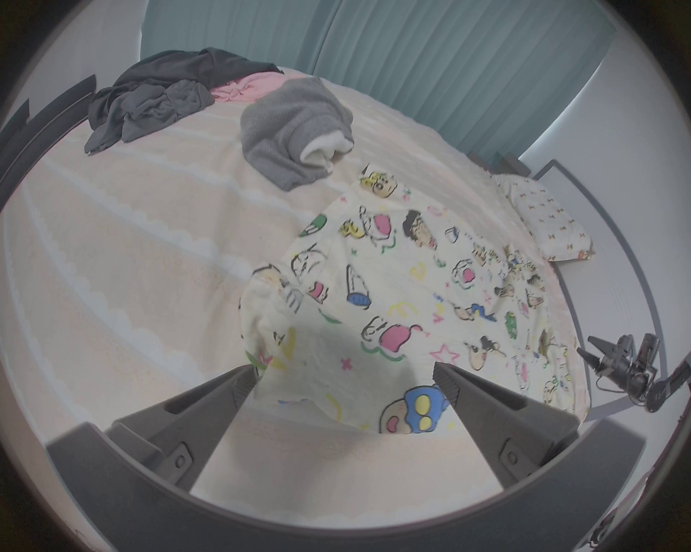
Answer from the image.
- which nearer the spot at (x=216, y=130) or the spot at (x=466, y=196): spot at (x=216, y=130)
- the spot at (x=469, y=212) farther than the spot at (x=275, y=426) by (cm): 26.6
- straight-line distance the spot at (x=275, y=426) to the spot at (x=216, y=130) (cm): 35.5
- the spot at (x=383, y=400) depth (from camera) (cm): 10.0
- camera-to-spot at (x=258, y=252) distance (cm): 14.1
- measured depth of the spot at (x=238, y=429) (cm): 7.9
